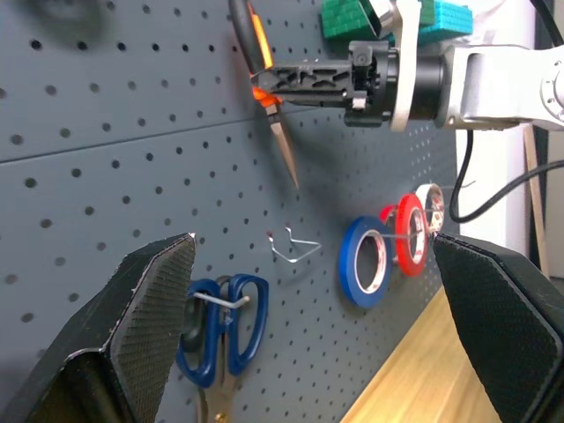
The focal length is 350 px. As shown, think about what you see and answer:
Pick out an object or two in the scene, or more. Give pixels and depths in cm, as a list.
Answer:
- blue tape roll (363, 262): 43.0 cm

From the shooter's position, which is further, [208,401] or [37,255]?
[208,401]

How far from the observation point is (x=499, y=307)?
7.3 cm

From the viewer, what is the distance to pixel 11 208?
0.191 m

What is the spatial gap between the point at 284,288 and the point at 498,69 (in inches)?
10.18

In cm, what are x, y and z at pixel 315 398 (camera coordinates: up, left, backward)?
(-22.4, -4.1, -41.6)

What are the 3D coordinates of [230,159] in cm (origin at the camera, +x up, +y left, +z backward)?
(4.7, 4.4, -29.7)

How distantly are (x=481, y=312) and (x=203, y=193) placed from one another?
0.763ft

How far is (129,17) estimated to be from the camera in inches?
9.08

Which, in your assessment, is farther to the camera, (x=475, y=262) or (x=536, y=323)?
(x=475, y=262)

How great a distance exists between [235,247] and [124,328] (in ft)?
0.809

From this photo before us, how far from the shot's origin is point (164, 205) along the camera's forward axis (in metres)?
0.257

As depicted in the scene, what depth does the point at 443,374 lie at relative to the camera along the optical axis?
47.0 cm

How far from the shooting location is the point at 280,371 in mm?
366

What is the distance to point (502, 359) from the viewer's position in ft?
0.235

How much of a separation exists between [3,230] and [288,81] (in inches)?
8.06

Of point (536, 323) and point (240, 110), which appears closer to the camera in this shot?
point (536, 323)

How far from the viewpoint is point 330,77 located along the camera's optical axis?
24.8 centimetres
